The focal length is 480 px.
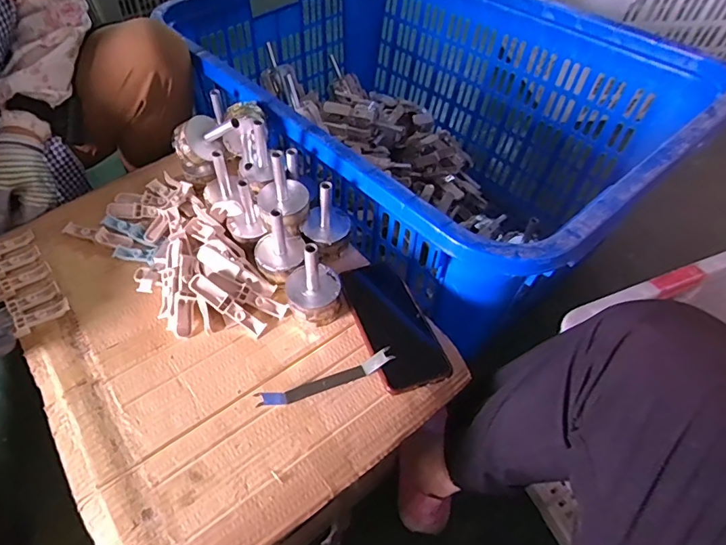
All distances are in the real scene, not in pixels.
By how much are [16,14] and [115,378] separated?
54.7cm

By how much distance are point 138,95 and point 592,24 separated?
0.756 m

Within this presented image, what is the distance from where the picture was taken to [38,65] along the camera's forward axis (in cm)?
61.8

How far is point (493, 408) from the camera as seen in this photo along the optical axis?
53.3cm

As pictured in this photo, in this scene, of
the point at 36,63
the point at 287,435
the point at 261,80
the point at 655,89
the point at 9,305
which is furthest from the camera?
the point at 261,80

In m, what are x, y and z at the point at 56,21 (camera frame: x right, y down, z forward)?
(-0.446, -0.365, 0.635)

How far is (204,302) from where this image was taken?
0.539 m

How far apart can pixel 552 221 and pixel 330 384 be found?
2.595ft

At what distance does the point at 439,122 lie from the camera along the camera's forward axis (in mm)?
1211

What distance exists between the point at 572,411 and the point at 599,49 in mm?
688

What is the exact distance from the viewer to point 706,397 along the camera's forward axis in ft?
1.228

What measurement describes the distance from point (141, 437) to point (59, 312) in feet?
0.617

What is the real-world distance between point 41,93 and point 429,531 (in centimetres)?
82.3

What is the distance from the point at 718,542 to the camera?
0.357 metres

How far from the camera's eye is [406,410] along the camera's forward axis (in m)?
0.516

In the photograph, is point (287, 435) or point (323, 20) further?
point (323, 20)

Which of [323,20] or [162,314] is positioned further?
[323,20]

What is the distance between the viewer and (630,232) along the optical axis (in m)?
1.058

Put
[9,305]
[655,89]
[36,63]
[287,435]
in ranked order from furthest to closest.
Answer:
[655,89], [36,63], [9,305], [287,435]

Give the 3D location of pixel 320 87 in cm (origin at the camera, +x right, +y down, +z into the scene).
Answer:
(-11.4, -47.3, 120.6)

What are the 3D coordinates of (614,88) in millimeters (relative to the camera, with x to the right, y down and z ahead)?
(430, -322, 885)

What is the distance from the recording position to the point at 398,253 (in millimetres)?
663

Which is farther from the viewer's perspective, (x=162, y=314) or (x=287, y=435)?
(x=162, y=314)
